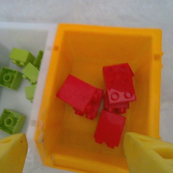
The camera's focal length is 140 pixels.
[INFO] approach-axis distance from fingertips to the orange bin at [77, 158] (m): 0.046
